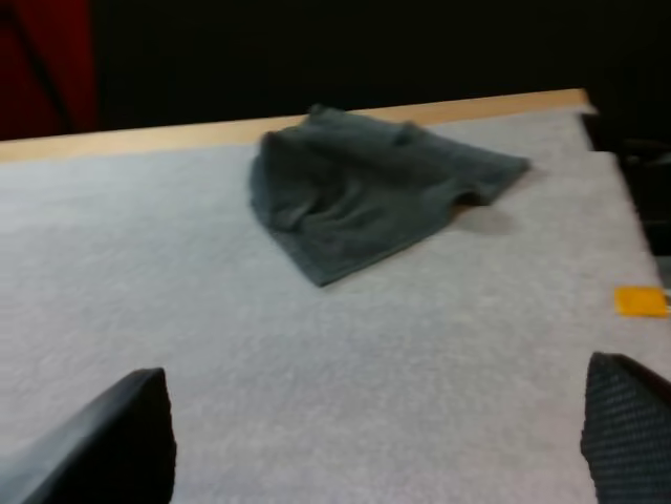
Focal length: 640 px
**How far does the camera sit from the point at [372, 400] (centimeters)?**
45.7 cm

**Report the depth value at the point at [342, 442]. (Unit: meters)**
0.435 m

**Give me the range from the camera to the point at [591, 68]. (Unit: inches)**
40.3 in

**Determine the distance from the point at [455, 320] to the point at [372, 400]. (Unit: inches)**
3.8 in

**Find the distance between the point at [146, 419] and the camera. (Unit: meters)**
0.096 m

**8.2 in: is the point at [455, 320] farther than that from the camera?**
Yes

